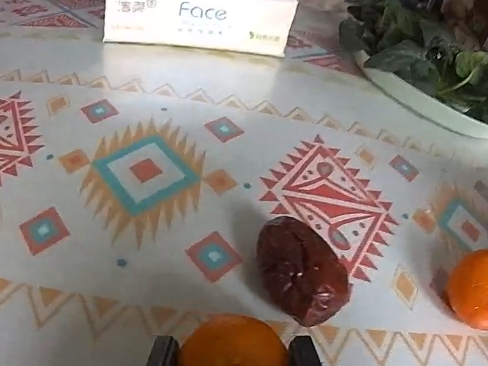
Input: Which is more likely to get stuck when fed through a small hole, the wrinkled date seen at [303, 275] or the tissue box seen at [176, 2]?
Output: the tissue box
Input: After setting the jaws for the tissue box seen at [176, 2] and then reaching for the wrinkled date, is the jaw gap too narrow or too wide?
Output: too wide
